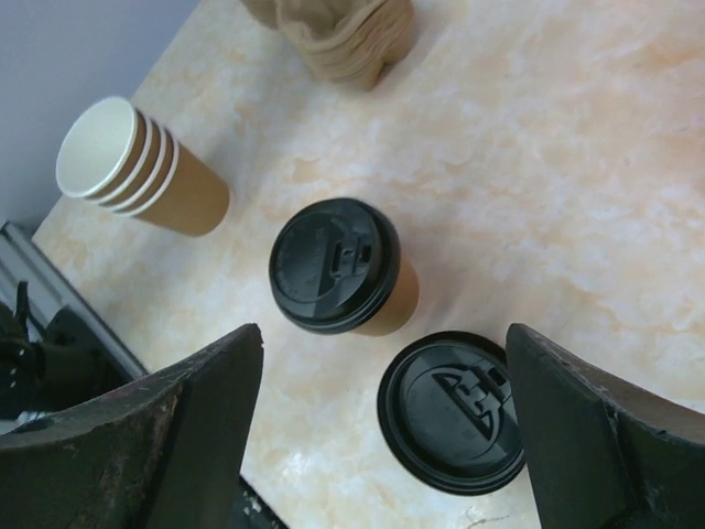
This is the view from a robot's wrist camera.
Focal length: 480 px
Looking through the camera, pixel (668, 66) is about 33.5cm away.
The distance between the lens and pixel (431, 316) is 35.9cm.
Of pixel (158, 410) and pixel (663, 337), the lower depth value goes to pixel (158, 410).
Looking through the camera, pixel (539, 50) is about 39.1cm away.
